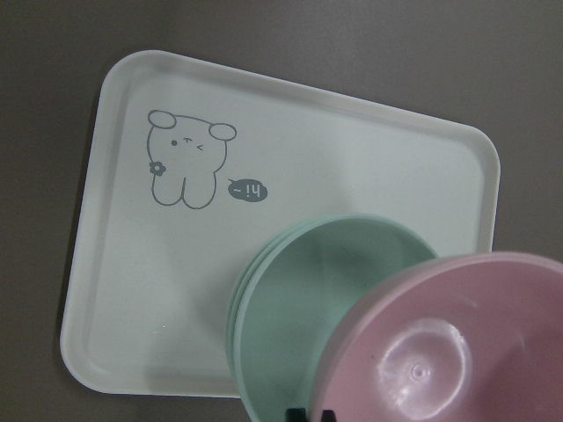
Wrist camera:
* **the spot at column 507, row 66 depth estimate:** 35.6 centimetres.
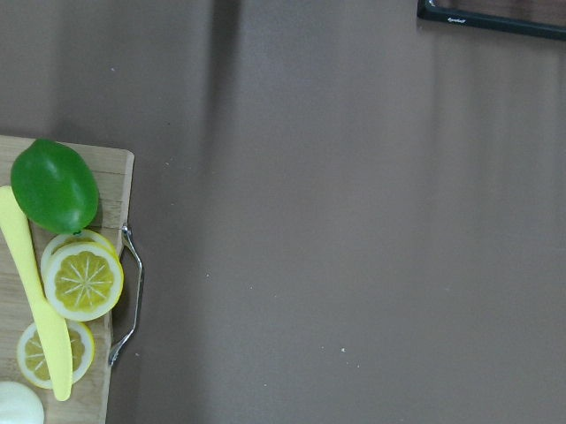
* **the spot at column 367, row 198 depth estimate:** 36.6 centimetres.
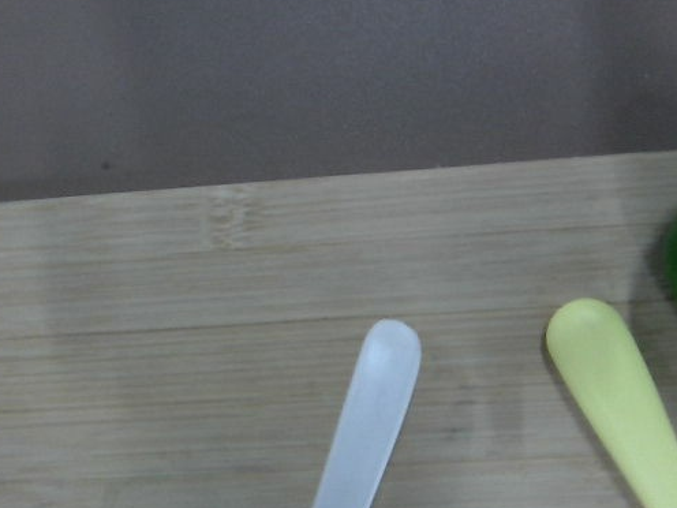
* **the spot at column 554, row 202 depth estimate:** 18.1 centimetres.
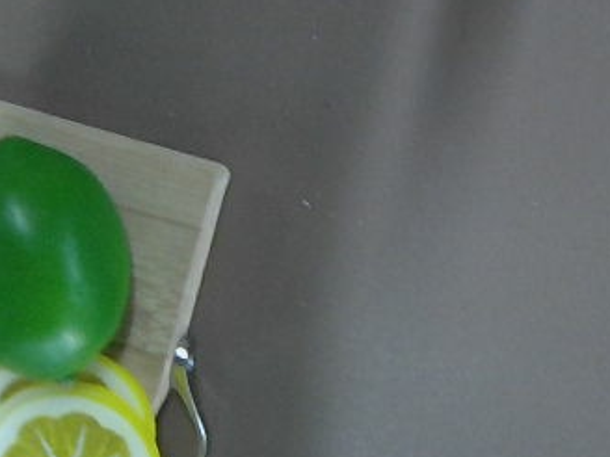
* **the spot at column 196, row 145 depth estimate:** 29.9 centimetres.
